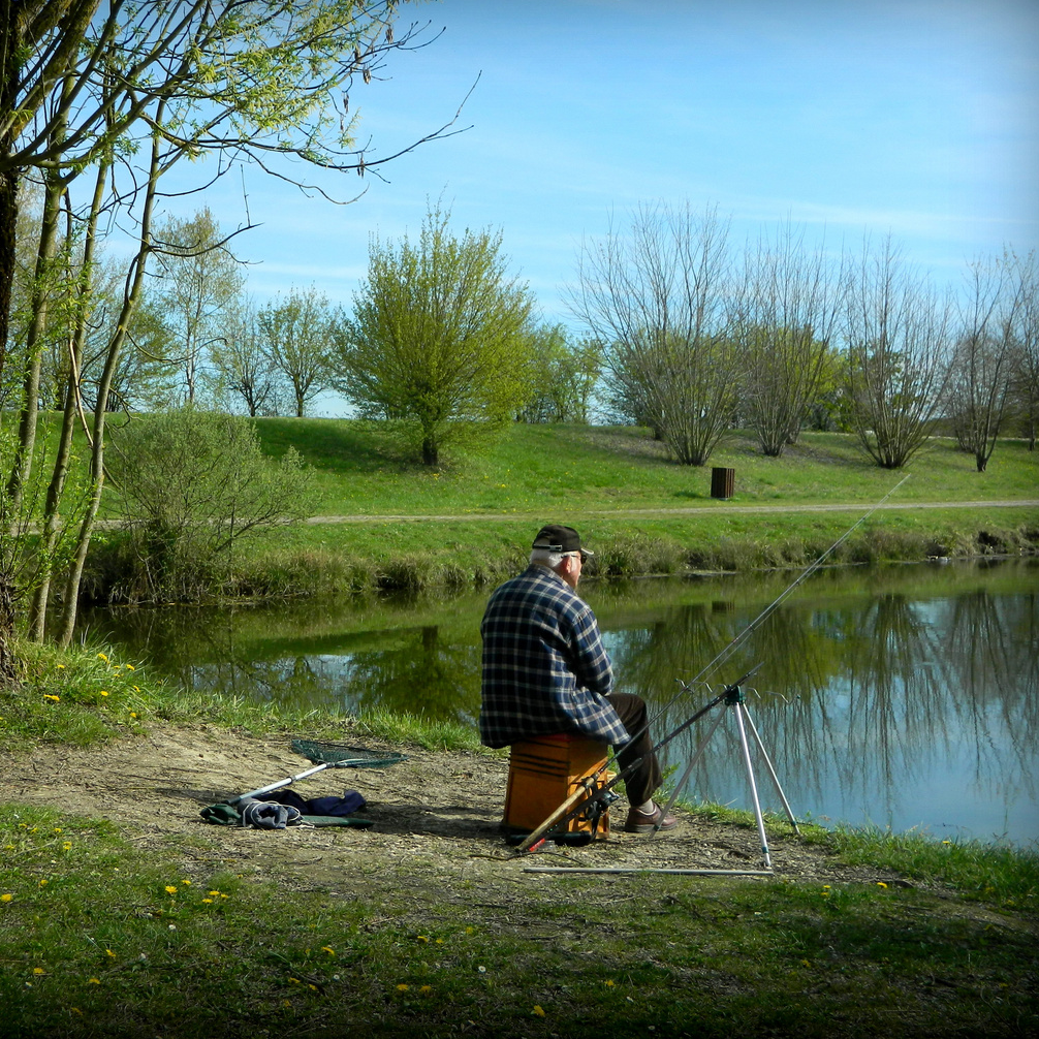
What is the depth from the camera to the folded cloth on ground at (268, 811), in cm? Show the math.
Edges: (237, 807), (300, 817)
Physical size parallel to the image plane ≈ 32.0 cm
Apparent size = √((300 - 237)² + (817 - 807)²) = 64 px
Focal length ≈ 1090 px
Depth = focal length · physical size / apparent size = 1090 · 32.0 / 64 = 545.0 cm
